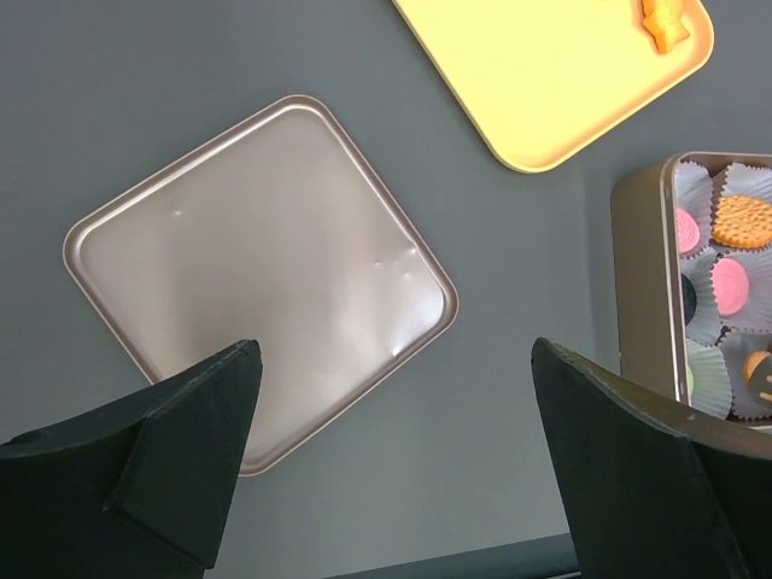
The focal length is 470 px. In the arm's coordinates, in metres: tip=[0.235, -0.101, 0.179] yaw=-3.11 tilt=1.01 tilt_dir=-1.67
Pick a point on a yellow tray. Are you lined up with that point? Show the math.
Yellow tray: at (545, 72)
Going straight down, the gripper lands at: (345, 349)
Gap right in the image ≈ 0.147 m
Gap up in the image ≈ 0.206 m
Image right, in the arm's axes = (cos(yaw), sin(yaw)) = (cos(-3.11), sin(-3.11)) = (-1.000, -0.032)
Image up, in the arm's axes = (-sin(yaw), cos(yaw)) = (0.032, -1.000)
Move = gap right × image right + gap up × image up = 0.147 × (-1.000, -0.032) + 0.206 × (0.032, -1.000) = (-0.140, -0.211) m
Goal = tip + move = (0.235, -0.101) + (-0.140, -0.211) = (0.095, -0.312) m
Distance to move = √((-0.140)² + (-0.211)²) = 0.253 m
Lined up (within 0.02 m)? 0.253 ≥ 0.02, so no
